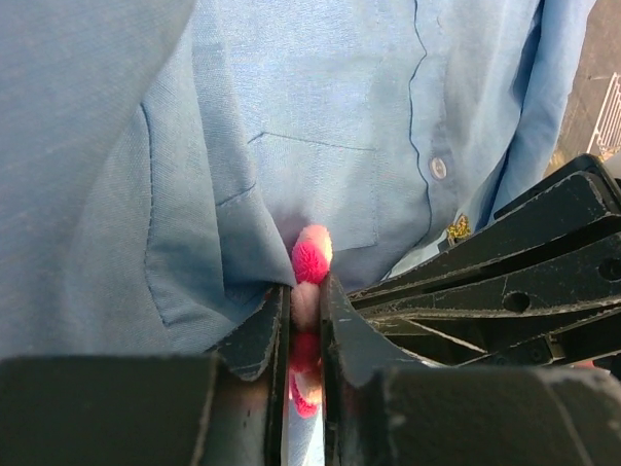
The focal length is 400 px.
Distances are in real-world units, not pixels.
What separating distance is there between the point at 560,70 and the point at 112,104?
0.972 feet

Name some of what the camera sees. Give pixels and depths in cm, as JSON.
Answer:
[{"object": "small gold emblem", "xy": [458, 229], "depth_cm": 27.0}, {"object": "brooch", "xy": [312, 256], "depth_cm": 14.3}]

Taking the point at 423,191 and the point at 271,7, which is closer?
the point at 271,7

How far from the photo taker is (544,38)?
0.27 m

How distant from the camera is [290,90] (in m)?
0.14

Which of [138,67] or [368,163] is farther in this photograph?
[368,163]

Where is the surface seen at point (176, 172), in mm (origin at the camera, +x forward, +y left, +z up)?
(116, 39, 18)

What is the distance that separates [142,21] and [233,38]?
3.0 cm

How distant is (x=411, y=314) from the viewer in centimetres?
16.4

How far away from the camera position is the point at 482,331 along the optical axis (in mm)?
175

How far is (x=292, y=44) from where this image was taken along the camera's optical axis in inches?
5.38

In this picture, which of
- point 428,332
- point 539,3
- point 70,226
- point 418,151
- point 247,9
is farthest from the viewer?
point 539,3

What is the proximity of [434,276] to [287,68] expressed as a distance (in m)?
0.10

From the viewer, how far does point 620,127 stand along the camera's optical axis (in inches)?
21.29

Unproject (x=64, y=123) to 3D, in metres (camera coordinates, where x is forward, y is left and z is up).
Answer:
(0.092, 0.057, 0.025)

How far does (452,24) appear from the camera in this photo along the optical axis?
7.96 inches

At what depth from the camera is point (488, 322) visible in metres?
0.17

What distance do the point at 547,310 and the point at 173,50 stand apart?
152 millimetres
